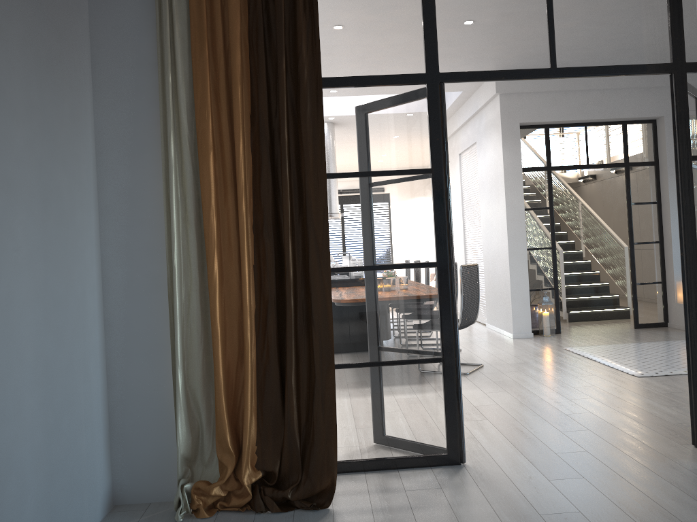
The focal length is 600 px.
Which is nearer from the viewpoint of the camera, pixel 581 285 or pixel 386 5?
pixel 386 5

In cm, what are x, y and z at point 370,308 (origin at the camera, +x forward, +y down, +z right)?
(328, 34, 12)

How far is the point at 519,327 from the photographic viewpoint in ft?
24.8

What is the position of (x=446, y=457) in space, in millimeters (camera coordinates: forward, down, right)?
(3280, 1153, 535)

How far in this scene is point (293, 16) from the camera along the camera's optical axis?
298cm

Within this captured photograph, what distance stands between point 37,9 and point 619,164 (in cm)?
719

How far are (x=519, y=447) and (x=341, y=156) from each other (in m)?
1.97

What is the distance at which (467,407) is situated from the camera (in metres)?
4.45

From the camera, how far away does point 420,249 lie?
3.30m

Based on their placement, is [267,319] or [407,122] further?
[407,122]

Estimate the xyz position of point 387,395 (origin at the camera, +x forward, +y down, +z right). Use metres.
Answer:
(3.28, 0.82, 0.21)

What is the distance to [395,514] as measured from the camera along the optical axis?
8.92 ft

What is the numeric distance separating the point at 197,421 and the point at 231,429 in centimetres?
20

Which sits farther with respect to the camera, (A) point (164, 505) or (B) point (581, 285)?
(B) point (581, 285)

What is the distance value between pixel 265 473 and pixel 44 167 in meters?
1.70

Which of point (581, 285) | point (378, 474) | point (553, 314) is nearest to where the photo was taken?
point (378, 474)

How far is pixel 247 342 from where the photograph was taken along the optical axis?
9.42ft

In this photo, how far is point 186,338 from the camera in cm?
295

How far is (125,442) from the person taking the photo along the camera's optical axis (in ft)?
9.84

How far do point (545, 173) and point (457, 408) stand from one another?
5.23 m

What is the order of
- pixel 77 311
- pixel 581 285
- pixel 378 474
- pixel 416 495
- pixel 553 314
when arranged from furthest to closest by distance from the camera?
pixel 581 285 → pixel 553 314 → pixel 378 474 → pixel 416 495 → pixel 77 311

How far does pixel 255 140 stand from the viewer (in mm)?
2972

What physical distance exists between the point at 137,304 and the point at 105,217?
46cm
